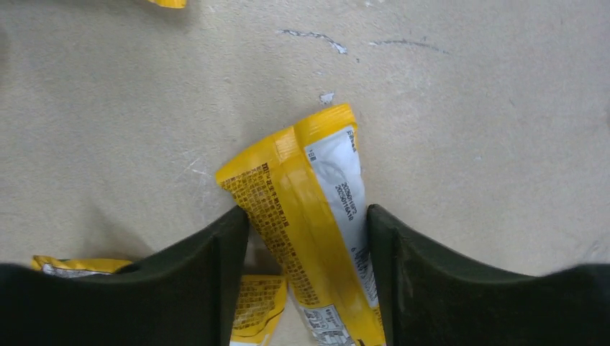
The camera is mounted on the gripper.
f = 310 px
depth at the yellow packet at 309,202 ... 4.9 in
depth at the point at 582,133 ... 6.0 in
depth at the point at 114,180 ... 5.6 in
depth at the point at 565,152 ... 6.1 in
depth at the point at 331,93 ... 5.4 in
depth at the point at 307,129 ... 4.7 in
